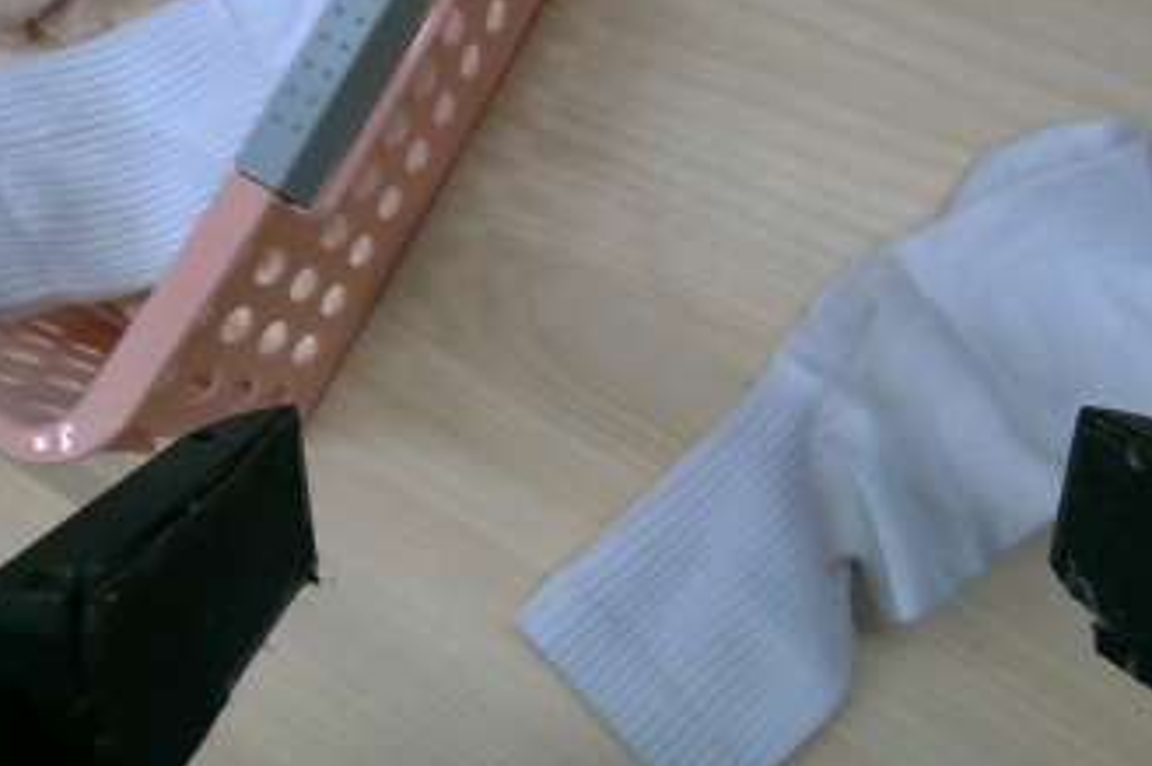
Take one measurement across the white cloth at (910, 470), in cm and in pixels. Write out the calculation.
Actual size ≈ 7.7 cm
Endpoints: (792, 329), (990, 565)
Apparent size = √((990 − 792)² + (565 − 329)²) = 308 px
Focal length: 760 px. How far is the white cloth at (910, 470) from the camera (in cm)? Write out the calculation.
Distance = focal length × actual size / apparent size = 760 × 7.7 / 308 = 19.0 cm
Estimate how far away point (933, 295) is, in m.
0.19
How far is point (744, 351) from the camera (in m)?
0.21
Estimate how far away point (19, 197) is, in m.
0.20
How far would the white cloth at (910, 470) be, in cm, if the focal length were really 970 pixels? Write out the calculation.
Distance = focal length × actual size / apparent size = 970 × 7.7 / 308 = 24.2 cm
